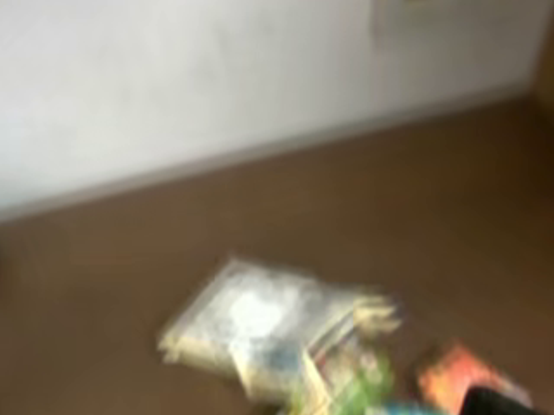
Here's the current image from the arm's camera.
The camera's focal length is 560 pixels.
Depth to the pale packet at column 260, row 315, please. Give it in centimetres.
60 cm
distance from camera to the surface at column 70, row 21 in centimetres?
61 cm
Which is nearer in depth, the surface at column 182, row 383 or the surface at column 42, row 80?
the surface at column 182, row 383
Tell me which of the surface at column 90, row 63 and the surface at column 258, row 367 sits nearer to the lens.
the surface at column 258, row 367
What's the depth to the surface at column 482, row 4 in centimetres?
76 cm
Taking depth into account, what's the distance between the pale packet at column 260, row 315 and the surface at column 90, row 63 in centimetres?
35 cm
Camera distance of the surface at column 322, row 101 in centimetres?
78 cm
